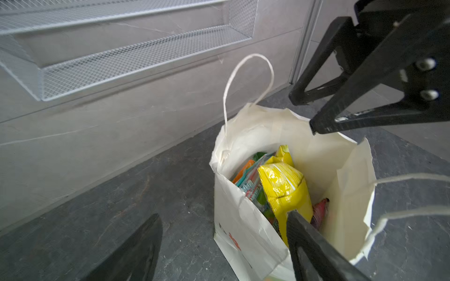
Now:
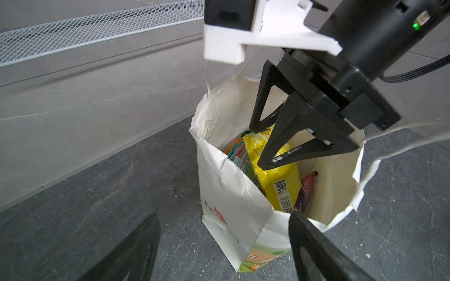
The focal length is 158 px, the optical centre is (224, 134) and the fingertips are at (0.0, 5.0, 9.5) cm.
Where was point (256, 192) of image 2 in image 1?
[272, 233]
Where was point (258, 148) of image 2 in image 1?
[271, 179]
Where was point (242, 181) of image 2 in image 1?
[259, 220]
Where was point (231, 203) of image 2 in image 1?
[248, 236]
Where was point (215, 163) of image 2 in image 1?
[233, 199]
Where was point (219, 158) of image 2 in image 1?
[238, 195]
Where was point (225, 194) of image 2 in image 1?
[242, 227]
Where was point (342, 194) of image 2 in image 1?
[354, 236]
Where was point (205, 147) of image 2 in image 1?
[225, 183]
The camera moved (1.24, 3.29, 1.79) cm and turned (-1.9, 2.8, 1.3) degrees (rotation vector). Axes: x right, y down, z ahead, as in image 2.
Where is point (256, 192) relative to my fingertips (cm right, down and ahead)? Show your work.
Same point in image 1: (272, 233)
Lens distortion: small, but non-square pixels can throw off triangulation
Depth ≈ 12.7 cm
Right of the camera ≈ 2.5 cm
Down from the camera ≈ 4.4 cm
Offset = (right, down, depth) − fingertips = (2.5, 4.4, 12.7) − (0.0, 5.0, 9.5) = (2.5, -0.6, 3.2) cm
Would the fingertips close on that exact spot? no
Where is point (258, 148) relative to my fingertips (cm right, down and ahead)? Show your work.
Same point in image 1: (271, 179)
Lens distortion: small, but non-square pixels can throw off triangulation
Depth ≈ 21.6 cm
Right of the camera = (x − centre x) × depth / focal length = (258 − 224) × 21.6 / 158 = 4.6 cm
Down from the camera = (y − centre y) × depth / focal length = (148 − 134) × 21.6 / 158 = 1.9 cm
Offset = (right, down, depth) − fingertips = (4.6, 1.9, 21.6) − (0.0, 5.0, 9.5) = (4.6, -3.1, 12.1) cm
Would the fingertips close on that exact spot? no
